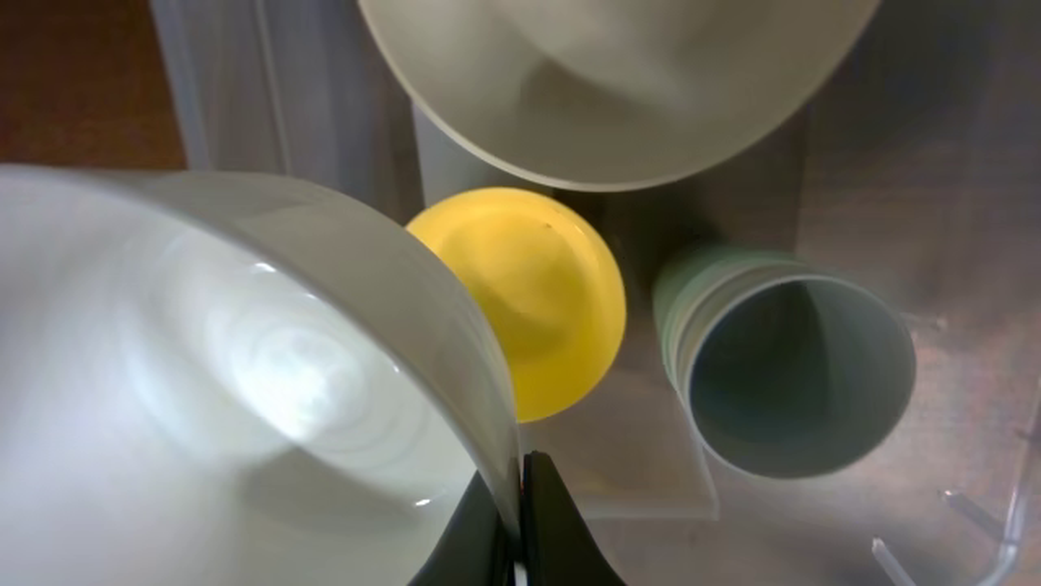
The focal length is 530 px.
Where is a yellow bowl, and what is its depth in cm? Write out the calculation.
Pixel: (518, 246)
Endpoints: (479, 190), (593, 386)
Size in the image = √((593 - 479)² + (386 - 190)²) = 227 px
Actual size ≈ 11.5 cm
Distance from the camera = focal length · actual size / size in the image = 530 · 11.5 / 227 = 26.9 cm
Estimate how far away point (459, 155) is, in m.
0.290
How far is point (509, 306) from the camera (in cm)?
30.4
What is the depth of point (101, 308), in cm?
11.7
